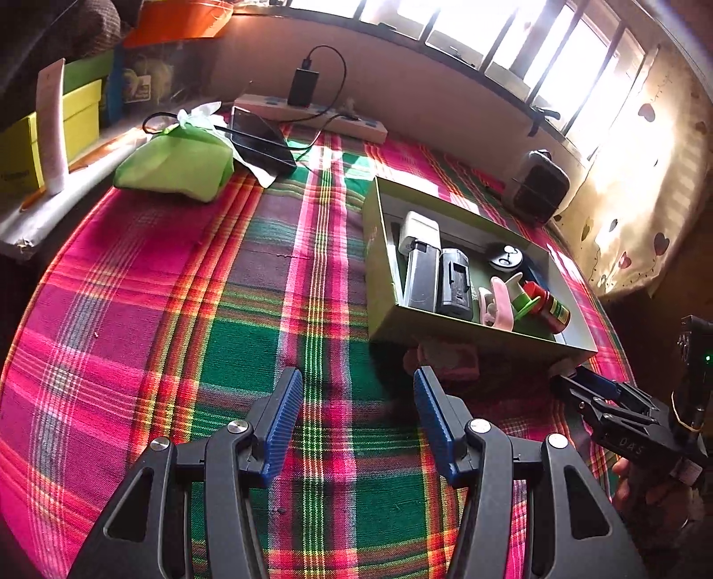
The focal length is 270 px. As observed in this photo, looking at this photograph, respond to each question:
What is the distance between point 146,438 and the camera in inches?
3.36

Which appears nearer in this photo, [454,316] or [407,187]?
[454,316]

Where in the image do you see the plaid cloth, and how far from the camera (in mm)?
(223,312), 139 mm

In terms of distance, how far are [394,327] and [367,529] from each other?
105 millimetres

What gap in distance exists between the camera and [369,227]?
205 millimetres

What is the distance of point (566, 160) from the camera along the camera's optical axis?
490 millimetres

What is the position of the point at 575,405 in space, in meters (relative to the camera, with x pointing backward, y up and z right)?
(-0.148, -0.078, 0.167)

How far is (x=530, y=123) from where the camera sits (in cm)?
43.9

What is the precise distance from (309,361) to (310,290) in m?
0.05

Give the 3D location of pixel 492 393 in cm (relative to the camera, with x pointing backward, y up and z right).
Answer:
(-16.5, -6.2, 9.4)

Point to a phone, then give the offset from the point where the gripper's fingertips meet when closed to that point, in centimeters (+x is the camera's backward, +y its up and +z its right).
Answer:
(261,140), offset (-9.6, 19.5, -9.3)

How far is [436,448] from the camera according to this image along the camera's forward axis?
0.08 metres

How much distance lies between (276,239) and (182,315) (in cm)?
8.5

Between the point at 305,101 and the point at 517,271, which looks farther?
the point at 305,101

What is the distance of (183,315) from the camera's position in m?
0.13

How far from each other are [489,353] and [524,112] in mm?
609

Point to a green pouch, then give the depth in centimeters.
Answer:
(178,163), 15.0 centimeters

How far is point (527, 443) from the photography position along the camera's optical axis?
2.52 inches

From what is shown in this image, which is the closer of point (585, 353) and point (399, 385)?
point (399, 385)

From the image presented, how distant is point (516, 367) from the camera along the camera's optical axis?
0.612 ft
